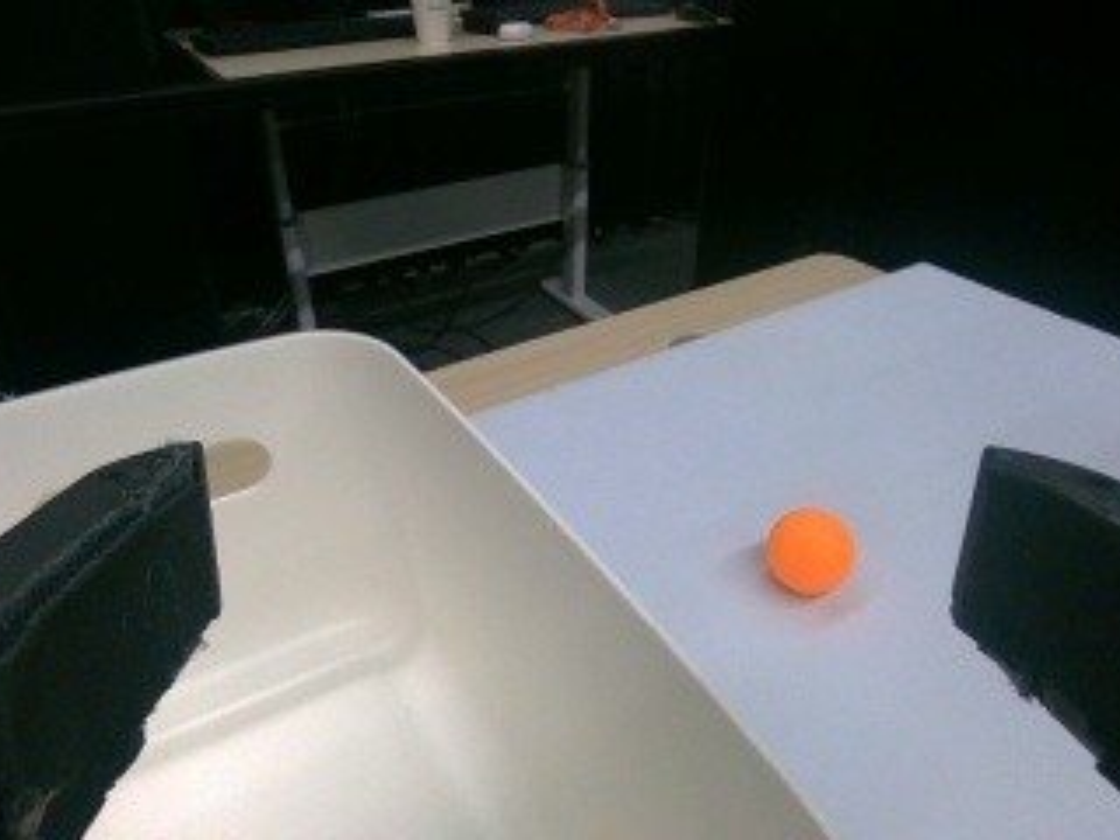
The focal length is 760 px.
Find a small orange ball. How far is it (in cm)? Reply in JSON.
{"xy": [810, 547], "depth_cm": 35.0}
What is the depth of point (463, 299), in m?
2.206
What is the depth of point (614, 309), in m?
2.194
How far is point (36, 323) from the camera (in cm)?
149.4
